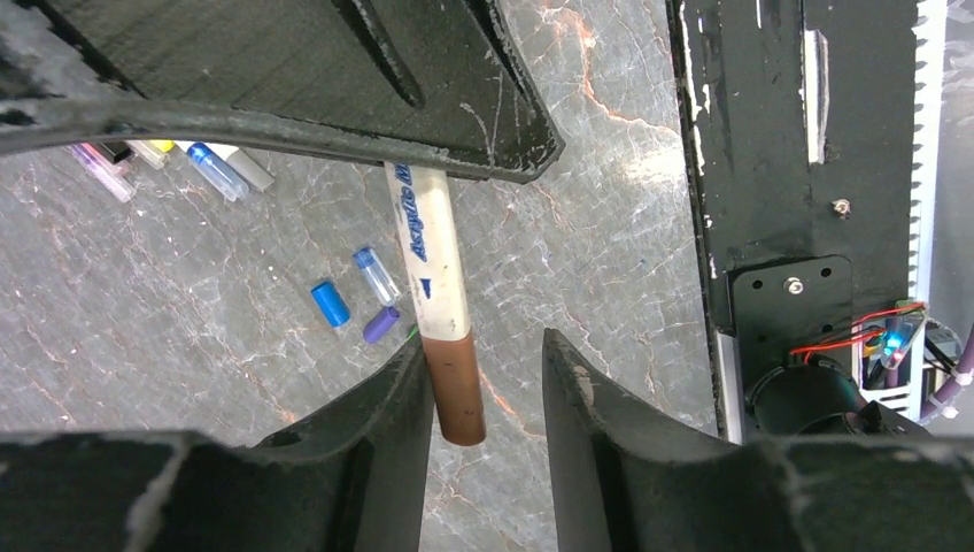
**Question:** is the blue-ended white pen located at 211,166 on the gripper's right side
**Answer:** No.

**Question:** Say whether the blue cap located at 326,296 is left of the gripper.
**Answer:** Yes.

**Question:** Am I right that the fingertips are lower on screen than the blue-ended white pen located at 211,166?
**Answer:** Yes.

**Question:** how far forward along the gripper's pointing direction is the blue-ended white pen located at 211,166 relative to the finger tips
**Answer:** 183 millimetres.

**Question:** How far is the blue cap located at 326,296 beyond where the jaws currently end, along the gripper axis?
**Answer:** 132 millimetres.

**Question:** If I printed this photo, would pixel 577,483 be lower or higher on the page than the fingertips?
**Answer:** Lower.

